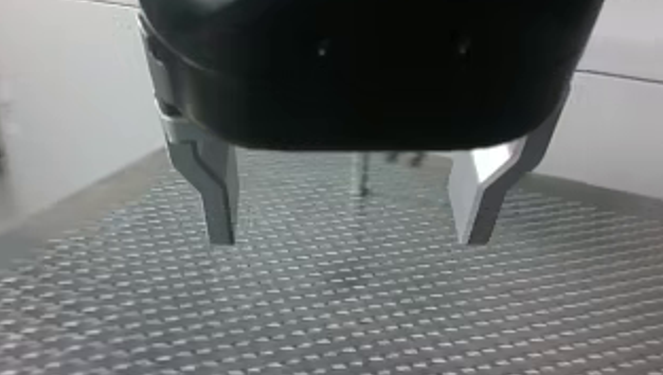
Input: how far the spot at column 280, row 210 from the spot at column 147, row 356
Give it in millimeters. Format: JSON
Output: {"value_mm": 241}
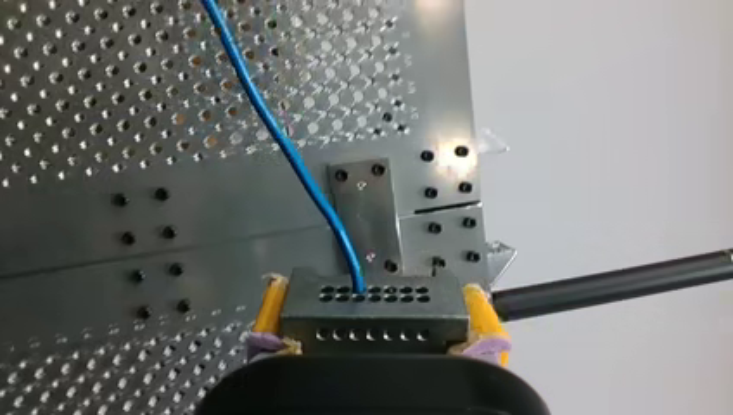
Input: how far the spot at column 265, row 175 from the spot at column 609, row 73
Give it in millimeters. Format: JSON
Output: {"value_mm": 306}
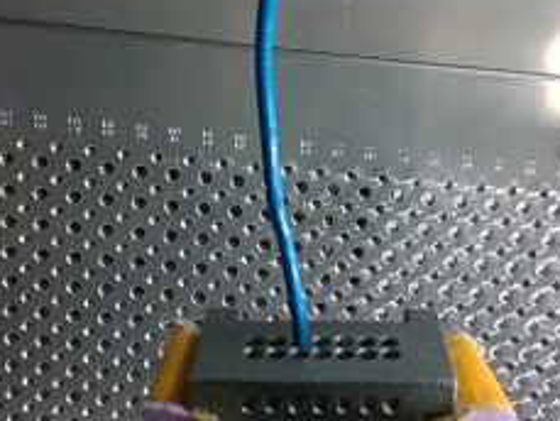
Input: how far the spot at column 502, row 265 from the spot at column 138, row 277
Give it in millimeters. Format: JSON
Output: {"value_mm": 237}
